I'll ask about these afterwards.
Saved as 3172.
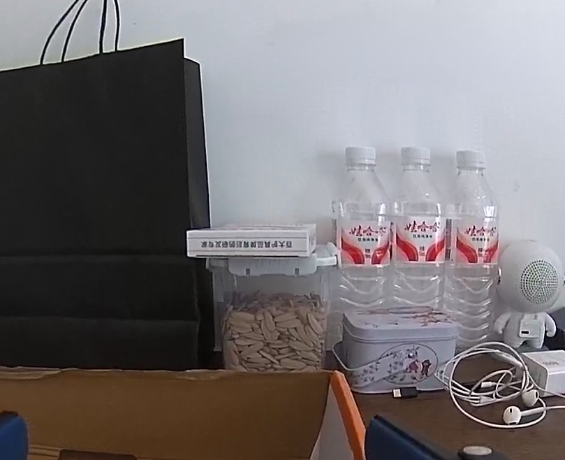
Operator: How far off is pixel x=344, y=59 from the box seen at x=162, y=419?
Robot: Best guess: 0.429 metres.
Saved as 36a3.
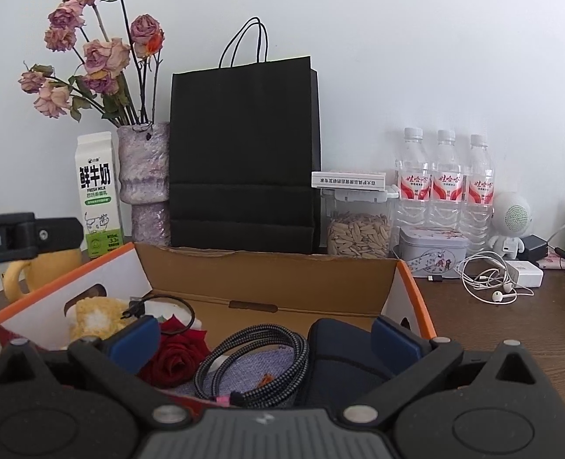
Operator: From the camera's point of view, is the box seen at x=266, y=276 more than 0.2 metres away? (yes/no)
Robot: Yes.
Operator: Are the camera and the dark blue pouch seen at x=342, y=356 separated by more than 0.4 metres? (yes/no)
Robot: No.
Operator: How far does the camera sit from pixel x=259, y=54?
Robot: Depth: 0.536 metres.
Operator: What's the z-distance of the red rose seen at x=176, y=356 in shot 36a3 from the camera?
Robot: Somewhere near 0.218 metres.
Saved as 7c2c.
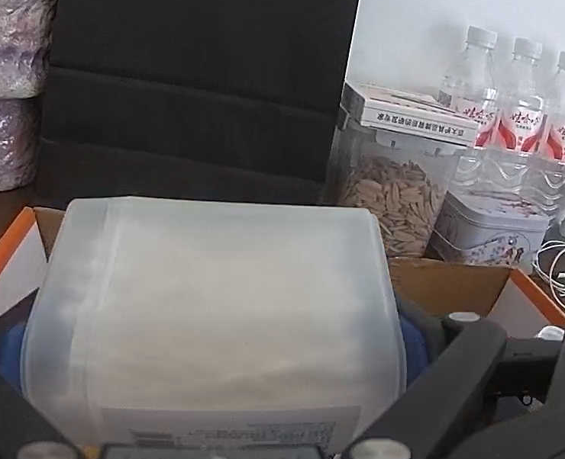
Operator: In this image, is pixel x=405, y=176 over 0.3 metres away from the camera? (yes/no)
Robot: Yes.
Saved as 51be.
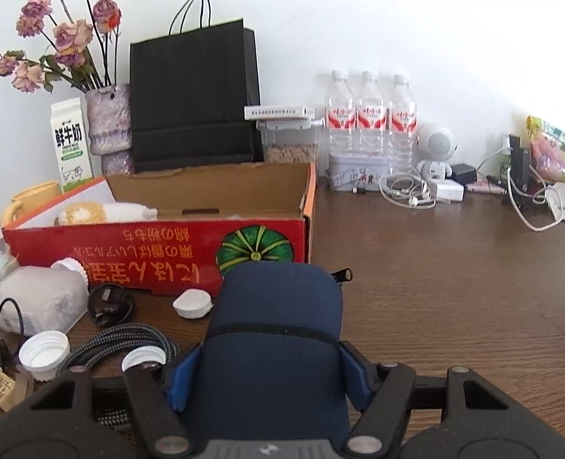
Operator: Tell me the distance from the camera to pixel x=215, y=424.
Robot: It's about 0.091 metres away.
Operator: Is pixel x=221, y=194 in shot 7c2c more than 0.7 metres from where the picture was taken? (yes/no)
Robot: No.
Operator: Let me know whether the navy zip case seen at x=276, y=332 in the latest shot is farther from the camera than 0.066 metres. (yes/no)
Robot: Yes.
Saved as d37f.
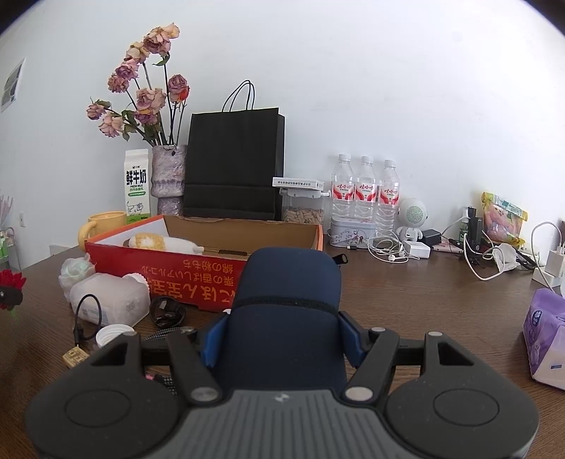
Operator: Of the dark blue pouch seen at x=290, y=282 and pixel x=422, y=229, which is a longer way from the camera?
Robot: Pixel x=422, y=229 is the more distant one.
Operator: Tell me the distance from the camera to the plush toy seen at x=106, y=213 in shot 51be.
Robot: I'd say 0.331 metres.
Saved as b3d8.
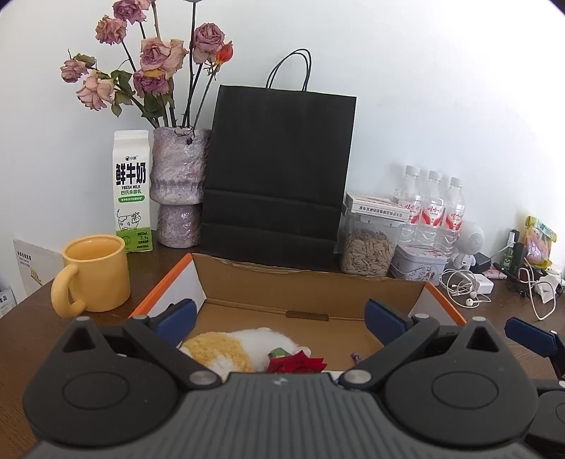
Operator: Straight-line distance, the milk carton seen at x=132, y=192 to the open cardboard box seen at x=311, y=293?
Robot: Close to 0.357 metres.
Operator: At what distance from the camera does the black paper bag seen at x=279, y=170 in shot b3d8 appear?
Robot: The camera is 0.453 metres from the black paper bag seen at x=279, y=170 in shot b3d8.
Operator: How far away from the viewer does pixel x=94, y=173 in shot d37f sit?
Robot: 0.819 metres or so.
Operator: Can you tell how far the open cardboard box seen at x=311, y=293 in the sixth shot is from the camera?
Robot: Looks like 0.335 metres.
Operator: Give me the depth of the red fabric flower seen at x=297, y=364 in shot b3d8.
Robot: Depth: 0.189 metres.
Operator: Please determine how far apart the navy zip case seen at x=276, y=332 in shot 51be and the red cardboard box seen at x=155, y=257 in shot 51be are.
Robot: Looks like 0.170 metres.
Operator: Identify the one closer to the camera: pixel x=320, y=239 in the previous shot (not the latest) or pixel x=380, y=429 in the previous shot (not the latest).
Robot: That would be pixel x=380, y=429 in the previous shot (not the latest).
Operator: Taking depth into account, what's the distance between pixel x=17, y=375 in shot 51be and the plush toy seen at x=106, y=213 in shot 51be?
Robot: Looks like 0.212 metres.
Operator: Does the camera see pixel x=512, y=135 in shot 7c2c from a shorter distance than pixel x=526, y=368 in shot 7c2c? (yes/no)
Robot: No.
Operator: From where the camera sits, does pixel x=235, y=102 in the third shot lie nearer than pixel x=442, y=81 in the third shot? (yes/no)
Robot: Yes.
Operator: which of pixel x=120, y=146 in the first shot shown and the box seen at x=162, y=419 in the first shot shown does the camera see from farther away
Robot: Pixel x=120, y=146 in the first shot shown, it's more distant.
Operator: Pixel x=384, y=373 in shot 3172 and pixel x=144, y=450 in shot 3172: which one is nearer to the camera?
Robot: Pretty sure it's pixel x=144, y=450 in shot 3172.
